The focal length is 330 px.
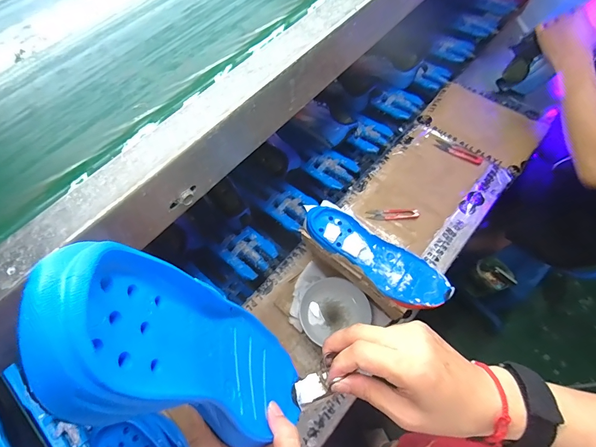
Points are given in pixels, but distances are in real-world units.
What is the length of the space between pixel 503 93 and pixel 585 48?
17.5cm

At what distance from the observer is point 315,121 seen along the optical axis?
81.8cm

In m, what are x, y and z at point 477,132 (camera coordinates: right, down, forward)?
(0.411, -0.212, 0.811)

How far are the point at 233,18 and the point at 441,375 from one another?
400mm

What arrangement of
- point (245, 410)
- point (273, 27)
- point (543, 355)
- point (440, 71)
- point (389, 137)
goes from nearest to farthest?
point (245, 410) < point (273, 27) < point (389, 137) < point (440, 71) < point (543, 355)

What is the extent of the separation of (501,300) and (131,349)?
4.385 feet

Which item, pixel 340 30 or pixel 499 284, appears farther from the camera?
pixel 499 284

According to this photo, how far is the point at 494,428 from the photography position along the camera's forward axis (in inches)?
10.03

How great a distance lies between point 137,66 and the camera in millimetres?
335

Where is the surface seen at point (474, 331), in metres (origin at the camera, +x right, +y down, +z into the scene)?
(0.629, 0.391, 1.258)

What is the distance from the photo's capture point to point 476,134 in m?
0.814

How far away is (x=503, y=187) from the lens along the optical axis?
72.4 cm

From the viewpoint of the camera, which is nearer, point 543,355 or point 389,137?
point 389,137

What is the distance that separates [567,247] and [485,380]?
0.807m

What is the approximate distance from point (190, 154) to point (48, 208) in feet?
0.396

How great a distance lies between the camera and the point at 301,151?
2.658 feet

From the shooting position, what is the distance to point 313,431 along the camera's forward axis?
20.34 inches

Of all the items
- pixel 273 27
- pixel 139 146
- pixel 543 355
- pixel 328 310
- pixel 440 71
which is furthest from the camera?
pixel 543 355

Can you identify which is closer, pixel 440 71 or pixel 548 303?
pixel 440 71

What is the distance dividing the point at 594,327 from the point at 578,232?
745 mm

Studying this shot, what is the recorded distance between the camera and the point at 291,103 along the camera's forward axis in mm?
389

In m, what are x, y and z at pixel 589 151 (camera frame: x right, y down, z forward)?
(0.516, -0.128, 0.639)

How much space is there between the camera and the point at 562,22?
2.370 ft
